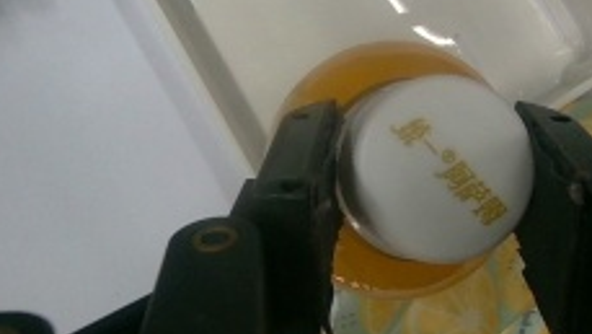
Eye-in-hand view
The camera is separated from point (190, 6) by 302 mm.
From the lens, the white printed cap at pixel (438, 167) is about 90 mm away.
The estimated distance from point (373, 107) to the white printed cap at pixel (438, 167) is 15 mm.
Point (391, 164) lies at roughly 90 mm from the camera.
Between point (135, 291) and point (192, 236), the lens is nearest to point (192, 236).
